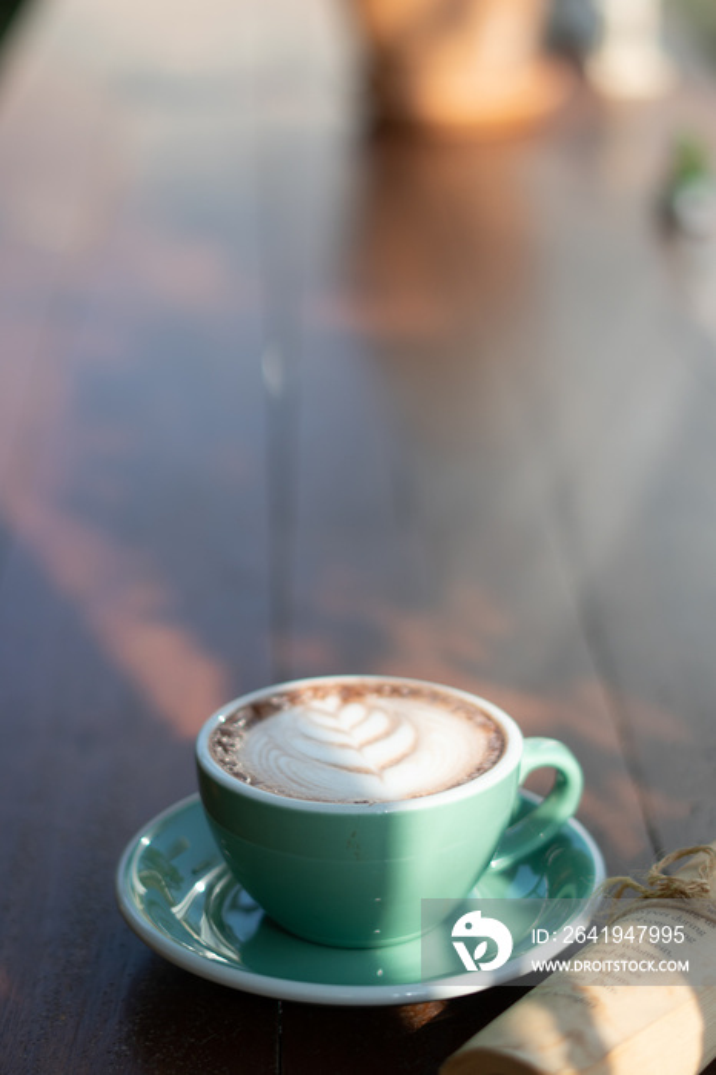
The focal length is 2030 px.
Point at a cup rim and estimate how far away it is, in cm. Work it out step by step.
Location: (361, 808)
Edge pixels: (195, 753), (521, 750)
Apparent size = √((521 - 195)² + (753 - 750)²) = 326 px
Physical size ≈ 10.1 cm
Distance from the camera = focal length · physical size / apparent size = 2030 · 10.1 / 326 = 62.9 cm
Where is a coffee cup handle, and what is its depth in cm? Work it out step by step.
Location: (549, 805)
Edge pixels: (510, 865), (564, 745)
Apparent size = √((564 - 510)² + (865 - 745)²) = 132 px
Physical size ≈ 4.4 cm
Distance from the camera = focal length · physical size / apparent size = 2030 · 4.4 / 132 = 67.7 cm
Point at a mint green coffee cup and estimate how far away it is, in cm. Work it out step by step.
Location: (378, 839)
Edge pixels: (222, 851), (578, 802)
Apparent size = √((578 - 222)² + (851 - 802)²) = 359 px
Physical size ≈ 11.0 cm
Distance from the camera = focal length · physical size / apparent size = 2030 · 11.0 / 359 = 62.2 cm
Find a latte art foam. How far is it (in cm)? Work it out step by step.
Location: (358, 742)
Edge pixels: (211, 745), (503, 742)
Apparent size = √((503 - 211)² + (745 - 742)²) = 292 px
Physical size ≈ 9.4 cm
Distance from the camera = focal length · physical size / apparent size = 2030 · 9.4 / 292 = 65.3 cm
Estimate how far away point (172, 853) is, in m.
0.677
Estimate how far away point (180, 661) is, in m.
0.896
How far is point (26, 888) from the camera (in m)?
0.694
